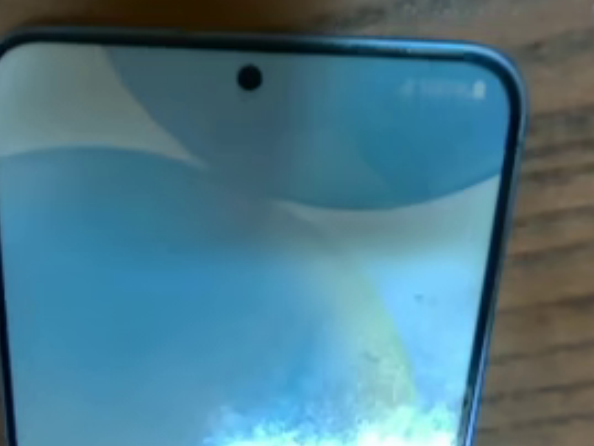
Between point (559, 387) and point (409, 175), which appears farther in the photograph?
point (559, 387)

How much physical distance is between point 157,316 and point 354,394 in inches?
1.30

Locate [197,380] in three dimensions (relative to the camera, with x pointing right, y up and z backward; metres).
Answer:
(-0.016, -0.025, -0.110)

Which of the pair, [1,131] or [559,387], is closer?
[1,131]

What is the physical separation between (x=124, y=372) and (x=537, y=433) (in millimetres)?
72

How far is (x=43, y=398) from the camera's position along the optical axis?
11.0 cm

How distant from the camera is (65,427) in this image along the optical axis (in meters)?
0.112

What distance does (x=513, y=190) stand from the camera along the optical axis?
0.343ft

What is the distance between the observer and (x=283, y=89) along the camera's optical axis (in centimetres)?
9.9

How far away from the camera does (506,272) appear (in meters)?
0.117

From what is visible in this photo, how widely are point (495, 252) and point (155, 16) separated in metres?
0.060

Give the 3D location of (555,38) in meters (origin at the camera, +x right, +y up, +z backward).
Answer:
(0.037, 0.026, -0.107)

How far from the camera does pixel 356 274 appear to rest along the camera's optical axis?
4.20 inches

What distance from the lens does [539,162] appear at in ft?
0.368

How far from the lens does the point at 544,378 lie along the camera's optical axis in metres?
0.123

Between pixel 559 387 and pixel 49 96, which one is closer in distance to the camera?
pixel 49 96

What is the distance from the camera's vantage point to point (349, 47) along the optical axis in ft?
0.322

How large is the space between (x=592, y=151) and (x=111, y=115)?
71 mm

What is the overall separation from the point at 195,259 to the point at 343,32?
0.128 feet

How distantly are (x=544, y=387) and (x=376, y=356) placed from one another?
33 mm

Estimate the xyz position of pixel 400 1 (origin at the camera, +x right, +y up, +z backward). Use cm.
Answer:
(1.4, 3.1, -10.4)
